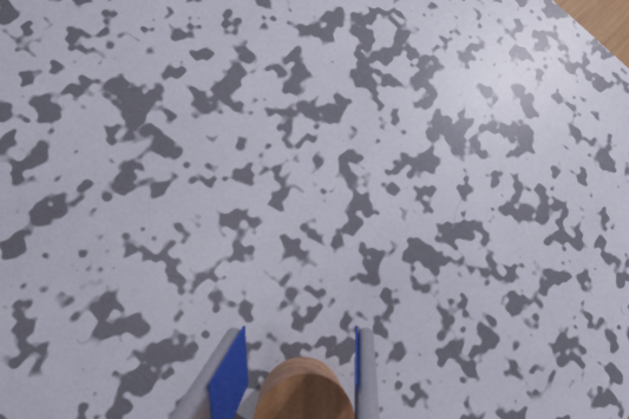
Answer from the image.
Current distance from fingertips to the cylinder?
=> 1.3 centimetres.
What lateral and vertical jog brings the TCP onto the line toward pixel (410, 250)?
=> 3.7 centimetres to the right, then 1.5 centimetres up.
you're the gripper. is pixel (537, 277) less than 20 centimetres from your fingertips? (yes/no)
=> Yes.
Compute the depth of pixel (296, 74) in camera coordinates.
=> 16.4 centimetres.
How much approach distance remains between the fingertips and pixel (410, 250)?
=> 5.1 centimetres.
